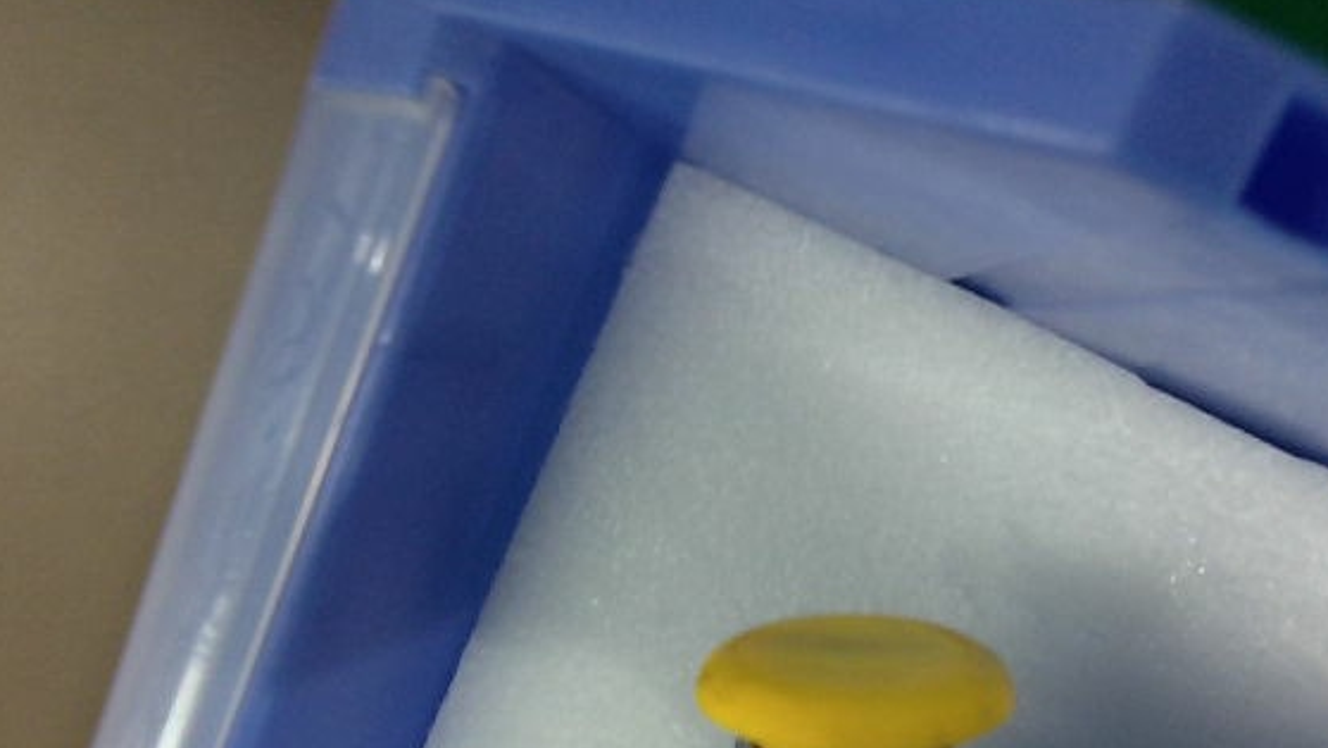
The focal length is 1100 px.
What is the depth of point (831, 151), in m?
0.142
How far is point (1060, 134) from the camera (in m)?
0.097
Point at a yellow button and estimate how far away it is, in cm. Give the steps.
Position in the image: (841, 696)
Endpoints: (698, 696), (1012, 696)
Size in the image = 1012 - 698 = 314 px
True size: about 4.2 cm
Depth = focal length * true size / size in the image = 1100 * 4.2 / 314 = 14.7 cm
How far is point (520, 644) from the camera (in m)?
0.227
